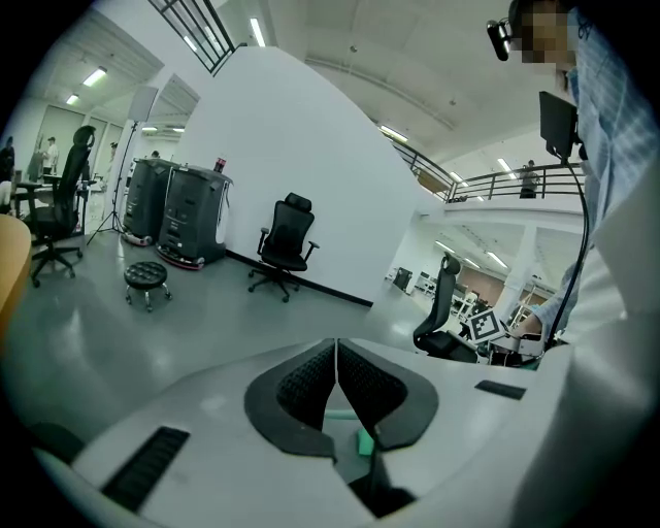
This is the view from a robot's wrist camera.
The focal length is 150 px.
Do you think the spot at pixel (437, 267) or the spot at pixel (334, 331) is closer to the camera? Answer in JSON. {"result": "spot at pixel (334, 331)"}
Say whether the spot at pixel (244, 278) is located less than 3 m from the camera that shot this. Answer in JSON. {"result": true}
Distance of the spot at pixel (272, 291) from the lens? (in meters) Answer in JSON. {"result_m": 1.81}
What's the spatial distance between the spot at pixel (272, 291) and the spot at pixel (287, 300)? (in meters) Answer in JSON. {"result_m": 0.25}
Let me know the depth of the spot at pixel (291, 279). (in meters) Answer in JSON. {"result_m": 2.19}
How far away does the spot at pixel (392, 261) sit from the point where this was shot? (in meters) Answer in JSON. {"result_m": 2.38}
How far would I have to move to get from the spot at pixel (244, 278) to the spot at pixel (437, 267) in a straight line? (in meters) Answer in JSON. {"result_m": 6.71}
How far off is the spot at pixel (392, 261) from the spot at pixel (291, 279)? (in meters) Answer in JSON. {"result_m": 1.58}
